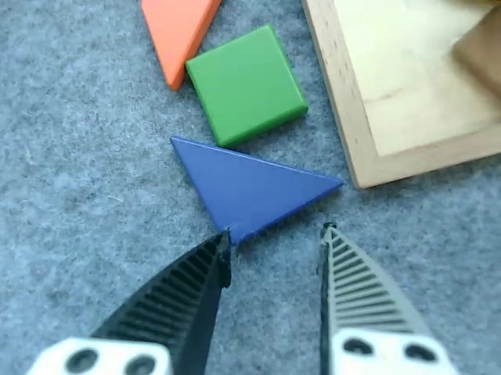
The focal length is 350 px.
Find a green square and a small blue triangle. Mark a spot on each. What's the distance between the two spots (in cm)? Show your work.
Green square: pixel (247, 89), depth: about 12.6 cm
Small blue triangle: pixel (247, 193), depth: about 12.3 cm
Offset across the image: about 3.7 cm
Depth offset = 12.6 - 12.3 = 0.3 cm
Total distance = sqrt(offset across the image^2 + depth offset^2) = sqrt(3.7^2 + 0.3^2) = 3.7 cm
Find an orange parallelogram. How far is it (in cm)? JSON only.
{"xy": [178, 23], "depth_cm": 13.0}
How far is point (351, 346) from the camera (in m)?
0.07
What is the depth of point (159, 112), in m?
0.14
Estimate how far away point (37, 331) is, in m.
0.14
